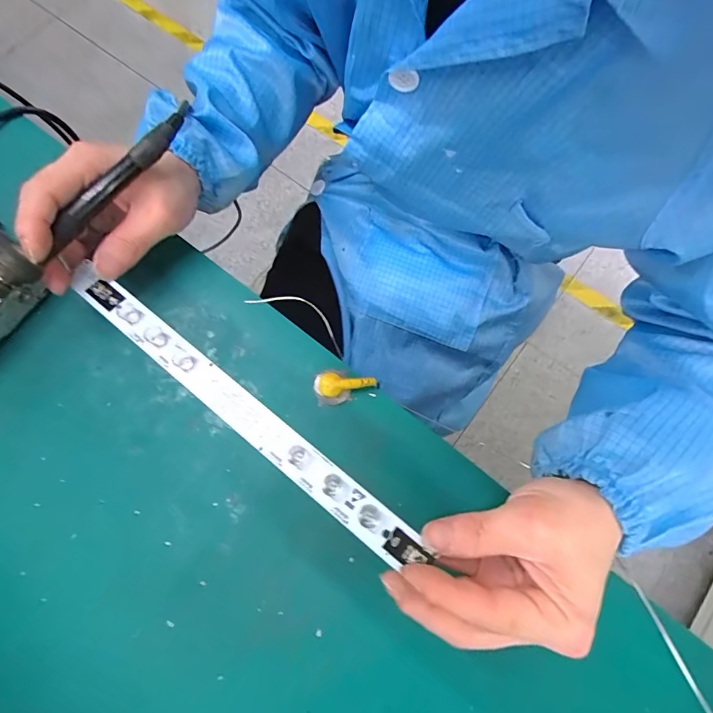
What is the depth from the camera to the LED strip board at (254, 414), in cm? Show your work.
Edge pixels: (78, 269), (419, 562)
True size across the line of sight ≈ 26.8 cm
Size in the image = √((419 - 78)² + (562 - 269)²) = 450 px
Focal length ≈ 430 px
Depth = focal length · true size / size in the image = 430 · 26.8 / 450 = 25.6 cm
